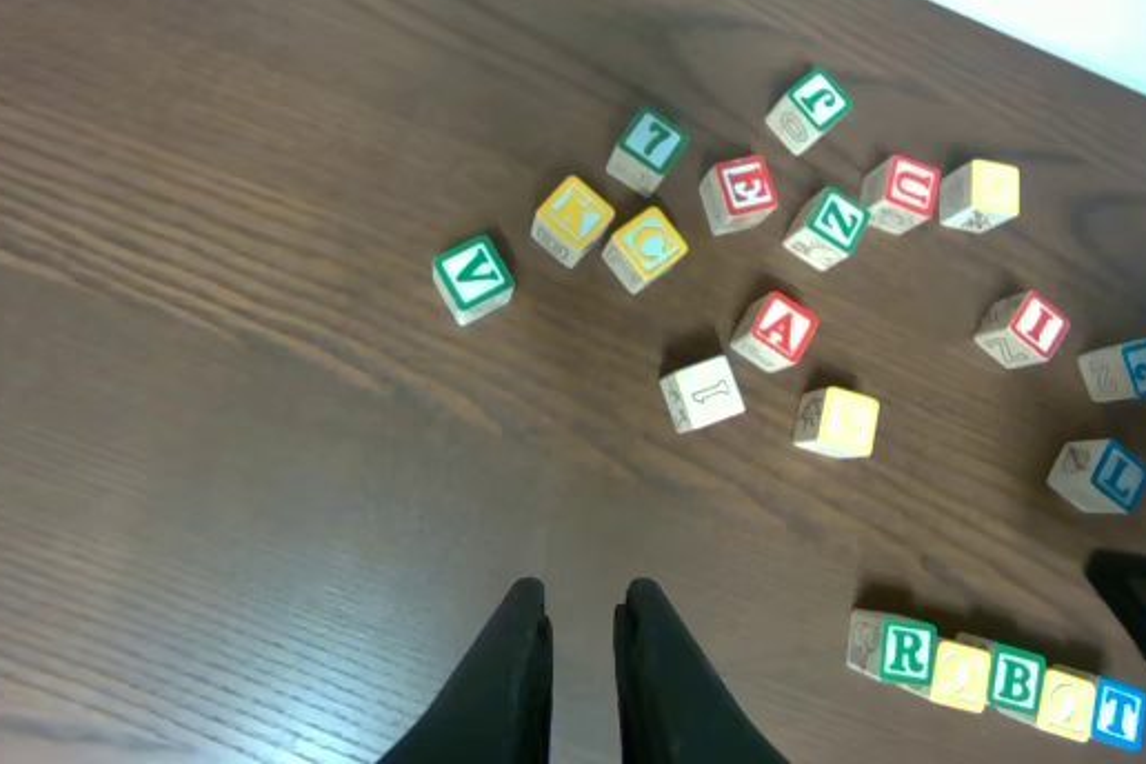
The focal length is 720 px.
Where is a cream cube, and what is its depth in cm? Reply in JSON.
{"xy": [1024, 327], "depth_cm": 39.6}
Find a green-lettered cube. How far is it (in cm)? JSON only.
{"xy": [831, 220], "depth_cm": 38.8}
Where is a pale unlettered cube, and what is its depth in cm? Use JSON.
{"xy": [698, 387], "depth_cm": 35.9}
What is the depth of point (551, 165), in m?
0.399
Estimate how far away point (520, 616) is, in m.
0.081
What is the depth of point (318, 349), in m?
0.362
